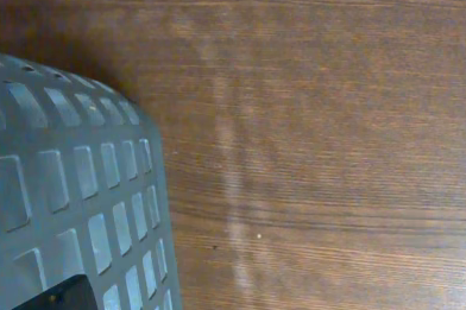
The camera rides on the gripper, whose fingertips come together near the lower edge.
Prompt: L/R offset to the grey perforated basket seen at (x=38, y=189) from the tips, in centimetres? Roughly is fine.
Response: left: 10

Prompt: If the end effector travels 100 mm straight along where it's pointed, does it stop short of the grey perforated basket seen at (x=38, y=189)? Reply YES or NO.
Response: NO

